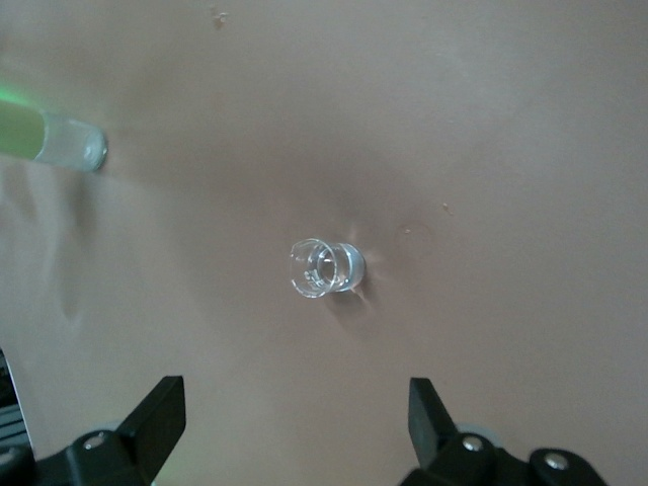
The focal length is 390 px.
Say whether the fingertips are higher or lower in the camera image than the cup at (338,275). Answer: lower
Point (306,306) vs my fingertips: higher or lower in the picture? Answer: higher
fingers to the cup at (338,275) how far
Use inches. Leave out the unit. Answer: 7.7
